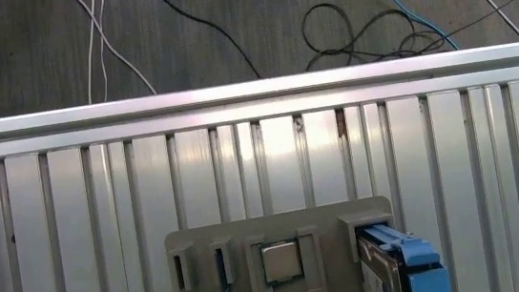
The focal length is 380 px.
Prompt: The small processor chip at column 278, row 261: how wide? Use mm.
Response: 31

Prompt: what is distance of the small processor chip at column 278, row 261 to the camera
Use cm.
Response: 33.2

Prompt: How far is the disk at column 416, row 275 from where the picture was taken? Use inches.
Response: 7.6

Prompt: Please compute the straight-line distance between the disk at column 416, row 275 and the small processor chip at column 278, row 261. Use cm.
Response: 16.1

